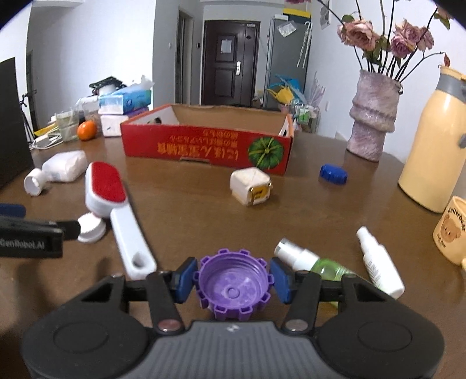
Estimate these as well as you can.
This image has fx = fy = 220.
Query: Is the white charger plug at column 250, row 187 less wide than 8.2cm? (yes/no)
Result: Yes.
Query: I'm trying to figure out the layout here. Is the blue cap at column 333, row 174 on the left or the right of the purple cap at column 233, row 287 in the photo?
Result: Right.
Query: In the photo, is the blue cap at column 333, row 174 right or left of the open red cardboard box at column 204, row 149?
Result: Right.
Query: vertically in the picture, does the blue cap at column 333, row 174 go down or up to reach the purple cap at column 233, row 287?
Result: Down.
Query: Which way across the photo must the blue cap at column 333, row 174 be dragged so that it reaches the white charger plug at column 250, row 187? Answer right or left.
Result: Left.
